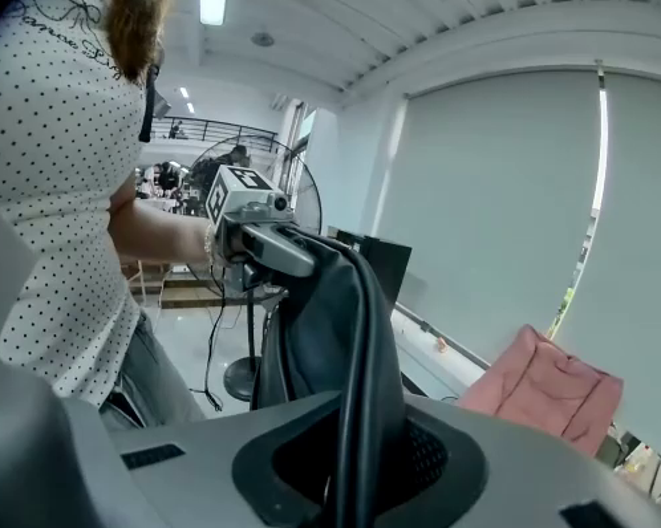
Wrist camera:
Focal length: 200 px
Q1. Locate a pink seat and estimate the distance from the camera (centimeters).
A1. (543, 384), 55.2 cm

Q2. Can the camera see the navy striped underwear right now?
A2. No

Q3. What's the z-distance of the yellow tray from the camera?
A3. Not in the image

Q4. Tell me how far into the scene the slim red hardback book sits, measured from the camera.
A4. No slim red hardback book visible

